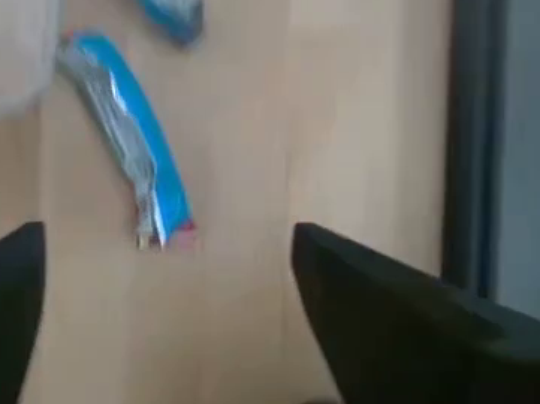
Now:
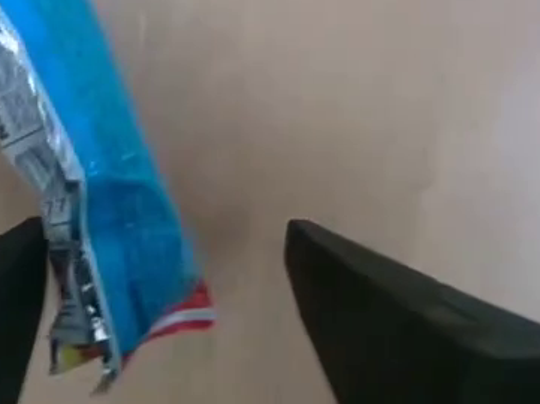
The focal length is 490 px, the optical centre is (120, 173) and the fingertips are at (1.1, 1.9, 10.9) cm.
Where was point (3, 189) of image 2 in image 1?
[115, 191]
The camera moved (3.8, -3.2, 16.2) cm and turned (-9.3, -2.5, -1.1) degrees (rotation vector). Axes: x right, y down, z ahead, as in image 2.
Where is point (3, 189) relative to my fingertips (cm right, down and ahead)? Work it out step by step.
Same point in image 1: (115, 191)
Lens distortion: small
With the camera's turn undone = (115, 191) rotated by (9.3, 2.5, 1.1) degrees = (137, 111)
Parallax in x = 137 - 3 = 134 px
Pixels from centre = 137 - 120 = 17 px
Depth = (focal length * move right - pixels from centre * move ahead) / parallax = (490 * 3.8 - 17 * 16.2) / 134 = (1862 - 275.4) / 134 = 1586.6 / 134 = 11.8 cm
Right of the camera = (x - centre x) * depth / focal length = (3 - 120) * 11.8 / 490 = -2.8 cm
Down from the camera = (y - centre y) * depth / focal length = (189 - 173) * 11.8 / 490 = 0.4 cm
Offset = (right, down, depth) - fingertips = (-2.8, 0.4, 11.8) - (1.1, 1.9, 10.9) = (-3.9, -1.5, 0.9) cm
Would the fingertips close on that exact spot? maybe
